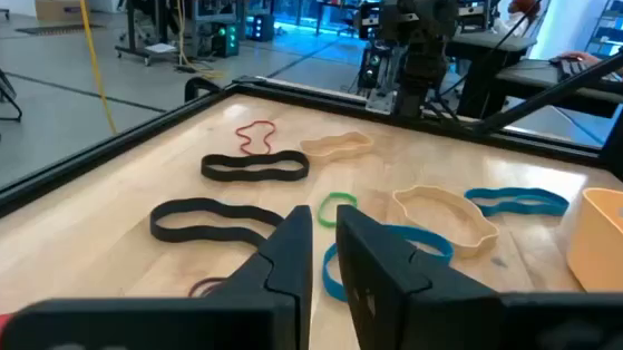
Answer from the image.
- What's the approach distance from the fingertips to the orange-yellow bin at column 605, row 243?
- 17.4 centimetres
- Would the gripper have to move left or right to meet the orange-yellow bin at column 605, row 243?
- right
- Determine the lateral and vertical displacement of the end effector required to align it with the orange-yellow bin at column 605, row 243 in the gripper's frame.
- 27.0 centimetres right and 12.7 centimetres down
